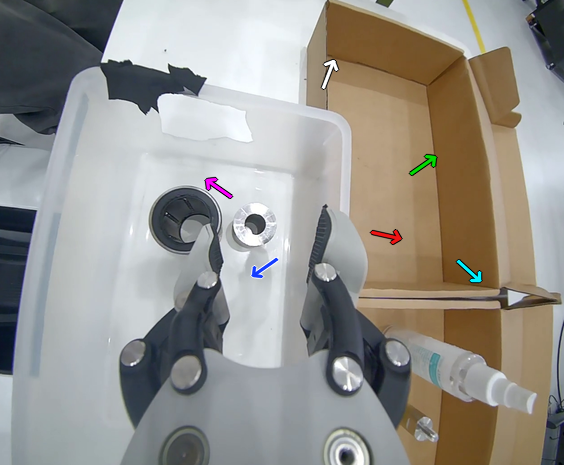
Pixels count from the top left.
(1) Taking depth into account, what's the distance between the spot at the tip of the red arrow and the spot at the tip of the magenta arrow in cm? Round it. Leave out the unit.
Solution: 25
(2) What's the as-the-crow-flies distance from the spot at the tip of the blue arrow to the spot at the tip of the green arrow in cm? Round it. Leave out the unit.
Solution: 31
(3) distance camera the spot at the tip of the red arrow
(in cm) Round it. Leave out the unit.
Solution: 28
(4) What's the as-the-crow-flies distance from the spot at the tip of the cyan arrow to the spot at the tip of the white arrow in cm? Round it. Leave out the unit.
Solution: 34
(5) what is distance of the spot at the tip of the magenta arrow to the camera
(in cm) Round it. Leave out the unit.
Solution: 23
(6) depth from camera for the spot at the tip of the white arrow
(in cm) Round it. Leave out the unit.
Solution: 29
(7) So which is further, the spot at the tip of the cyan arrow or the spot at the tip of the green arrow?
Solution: spot at the tip of the green arrow
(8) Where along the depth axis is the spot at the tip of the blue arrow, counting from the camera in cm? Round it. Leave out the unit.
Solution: 23
